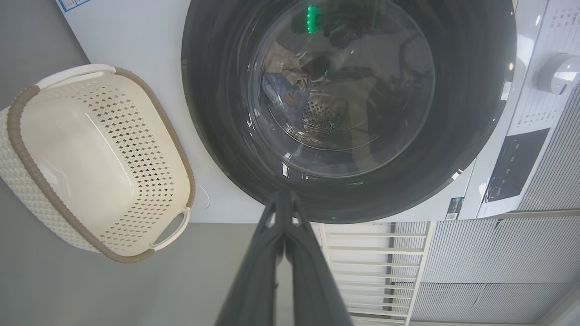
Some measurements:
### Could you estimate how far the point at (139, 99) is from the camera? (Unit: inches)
14.7

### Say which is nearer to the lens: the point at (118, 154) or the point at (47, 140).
point at (47, 140)

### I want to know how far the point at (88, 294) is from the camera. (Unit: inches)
14.6

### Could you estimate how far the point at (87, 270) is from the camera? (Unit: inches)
14.7

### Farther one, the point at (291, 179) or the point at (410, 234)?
point at (410, 234)

